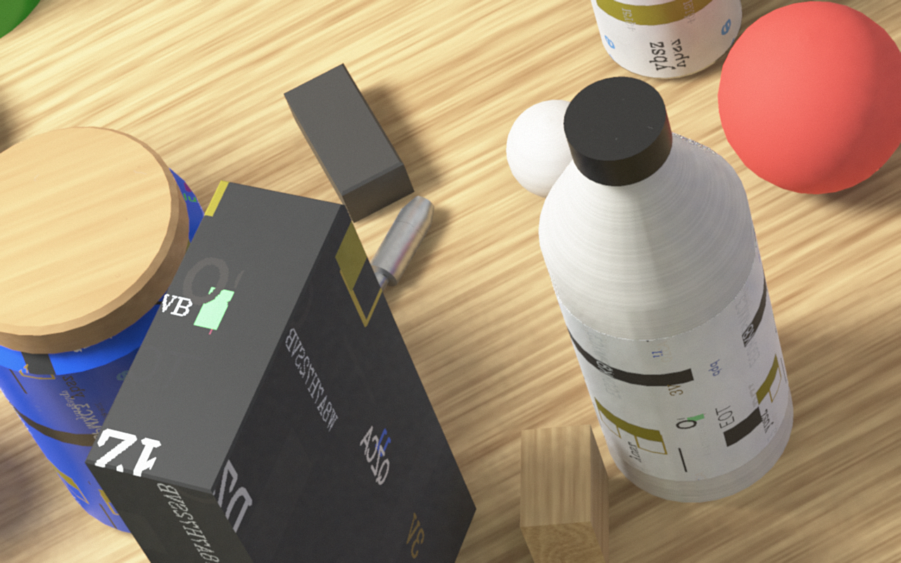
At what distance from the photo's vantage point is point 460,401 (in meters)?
0.959

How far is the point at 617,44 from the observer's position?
1006mm

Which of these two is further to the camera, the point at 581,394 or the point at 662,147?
the point at 581,394

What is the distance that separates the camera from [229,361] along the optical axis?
30.00 inches

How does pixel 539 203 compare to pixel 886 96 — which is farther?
pixel 539 203

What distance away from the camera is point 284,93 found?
1.026m

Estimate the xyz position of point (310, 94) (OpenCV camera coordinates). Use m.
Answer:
(-0.052, -0.069, 1.023)

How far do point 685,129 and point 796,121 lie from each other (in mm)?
82

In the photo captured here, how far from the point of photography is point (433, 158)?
1019mm

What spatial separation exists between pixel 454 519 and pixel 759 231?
0.508 ft

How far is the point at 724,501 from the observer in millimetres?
915

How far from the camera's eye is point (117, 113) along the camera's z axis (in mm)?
1064

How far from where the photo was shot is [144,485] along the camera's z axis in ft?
2.470

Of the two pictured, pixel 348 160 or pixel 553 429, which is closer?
pixel 553 429

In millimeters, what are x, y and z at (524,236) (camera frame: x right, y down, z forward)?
(26, -16, 991)

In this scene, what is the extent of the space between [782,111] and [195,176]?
237mm

